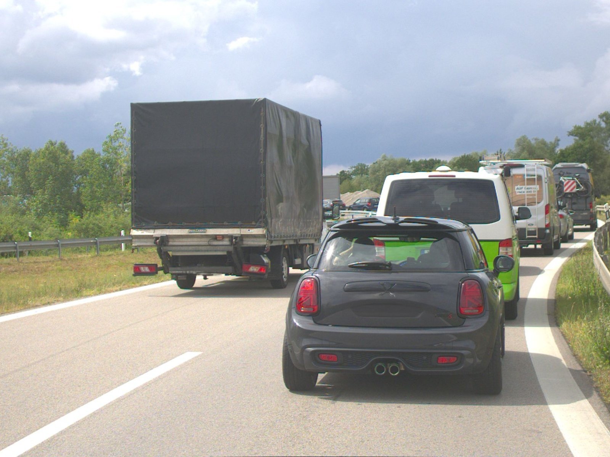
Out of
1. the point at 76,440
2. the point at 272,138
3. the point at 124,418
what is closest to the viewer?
the point at 76,440

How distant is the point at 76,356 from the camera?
43.6ft

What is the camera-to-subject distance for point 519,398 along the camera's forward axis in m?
10.3

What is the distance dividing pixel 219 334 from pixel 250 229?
228 inches

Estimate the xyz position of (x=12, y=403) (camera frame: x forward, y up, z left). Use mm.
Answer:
(10132, -1343, 2267)

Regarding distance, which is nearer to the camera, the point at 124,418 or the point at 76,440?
the point at 76,440

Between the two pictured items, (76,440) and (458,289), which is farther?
(458,289)

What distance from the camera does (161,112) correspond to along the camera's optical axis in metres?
21.4

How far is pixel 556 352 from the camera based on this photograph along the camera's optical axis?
13.5 metres

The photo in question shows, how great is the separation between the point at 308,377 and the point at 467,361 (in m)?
1.26

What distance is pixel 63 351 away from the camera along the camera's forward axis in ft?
45.2

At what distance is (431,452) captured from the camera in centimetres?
810

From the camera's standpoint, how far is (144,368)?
1226 cm

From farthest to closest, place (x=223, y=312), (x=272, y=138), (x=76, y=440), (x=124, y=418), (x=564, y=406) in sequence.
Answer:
(x=272, y=138) > (x=223, y=312) > (x=564, y=406) > (x=124, y=418) > (x=76, y=440)

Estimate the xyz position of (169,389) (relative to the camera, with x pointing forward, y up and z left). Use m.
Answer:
(10.80, -1.32, 1.12)

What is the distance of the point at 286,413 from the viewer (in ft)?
31.6

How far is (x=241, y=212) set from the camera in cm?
2105

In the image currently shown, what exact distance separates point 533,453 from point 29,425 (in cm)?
348

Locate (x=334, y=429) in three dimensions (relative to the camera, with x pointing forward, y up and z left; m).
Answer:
(8.97, -1.37, -0.21)

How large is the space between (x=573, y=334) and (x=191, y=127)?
8312 millimetres

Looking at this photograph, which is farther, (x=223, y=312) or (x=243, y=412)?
(x=223, y=312)

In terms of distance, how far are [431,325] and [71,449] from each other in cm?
302

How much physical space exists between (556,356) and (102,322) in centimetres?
657
